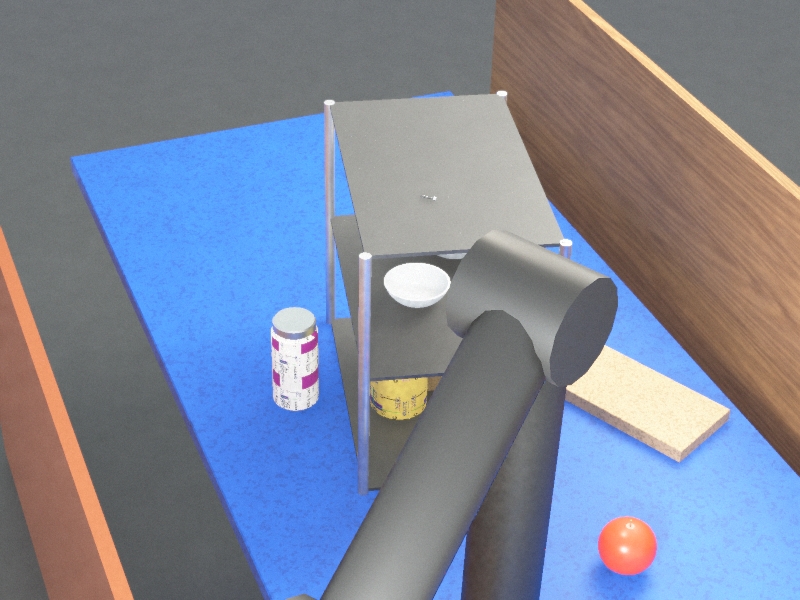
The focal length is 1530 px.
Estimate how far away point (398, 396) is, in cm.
215.1
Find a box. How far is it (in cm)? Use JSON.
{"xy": [646, 404], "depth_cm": 219.9}
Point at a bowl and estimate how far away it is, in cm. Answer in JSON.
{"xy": [417, 284], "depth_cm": 211.9}
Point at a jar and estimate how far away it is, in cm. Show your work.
Position in the image: (295, 359)
Edges: (293, 307), (296, 410)
Size in pixels = sqrt((296 - 293)**2 + (410 - 307)**2) = 103 px
True size ~ 15.1 cm
Distance = focal length * true size / size in pixels = 1530 * 15.1 / 103 = 224.3 cm
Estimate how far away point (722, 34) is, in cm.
473.6
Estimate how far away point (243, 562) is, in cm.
285.7
